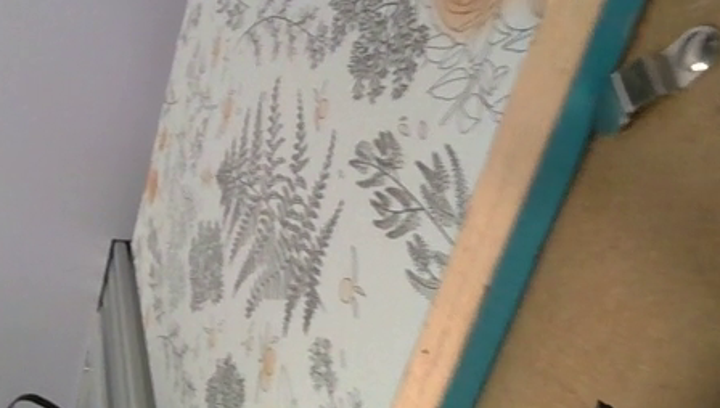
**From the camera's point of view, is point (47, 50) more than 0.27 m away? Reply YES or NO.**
YES.

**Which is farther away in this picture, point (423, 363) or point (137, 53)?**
point (137, 53)

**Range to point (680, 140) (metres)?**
0.109

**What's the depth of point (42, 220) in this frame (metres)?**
0.601

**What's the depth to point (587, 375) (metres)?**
0.118

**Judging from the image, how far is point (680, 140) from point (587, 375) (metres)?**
0.040

